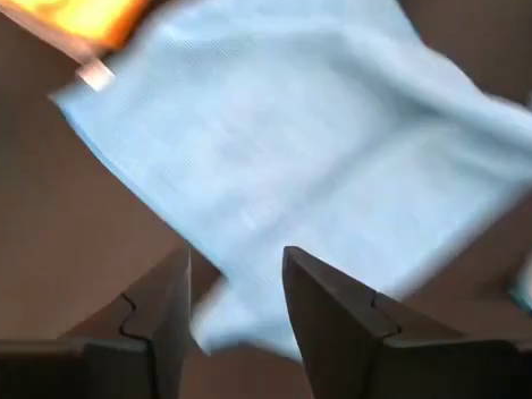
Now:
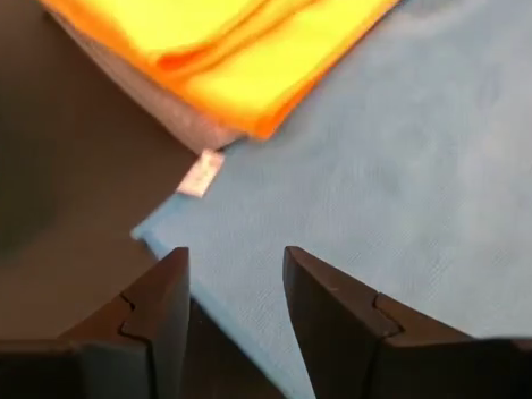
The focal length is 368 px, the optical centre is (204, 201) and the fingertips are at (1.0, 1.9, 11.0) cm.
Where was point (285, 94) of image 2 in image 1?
[120, 15]
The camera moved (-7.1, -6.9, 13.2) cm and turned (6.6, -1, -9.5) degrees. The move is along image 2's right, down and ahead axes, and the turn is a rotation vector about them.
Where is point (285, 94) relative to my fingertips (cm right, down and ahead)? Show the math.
Same point in image 1: (120, 15)
Lens distortion: small
Without the rotation = (120, 15) rotated by (-6.6, 1, 9.5) degrees = (157, 56)
Disparity in x = 157 - 285 = -128 px
Pixels from centre = 157 - 204 = -47 px
Depth = (focal length * move right - pixels from centre * move ahead) / disparity = (368 * (-7.1) - (-47) * 13.2) / (-128) = (-2612.8 - (-620.4)) / (-128) = -1992.4 / (-128) = 15.6 cm
Right of the camera = (x - centre x) * depth / focal length = (285 - 204) * 15.6 / 368 = 3.4 cm
Down from the camera = (y - centre y) * depth / focal length = (94 - 201) * 15.6 / 368 = -4.5 cm
Offset = (right, down, depth) - fingertips = (3.4, -4.5, 15.6) - (1.0, 1.9, 11.0) = (2.4, -6.4, 4.6) cm
Would the fingertips close on that exact spot? no
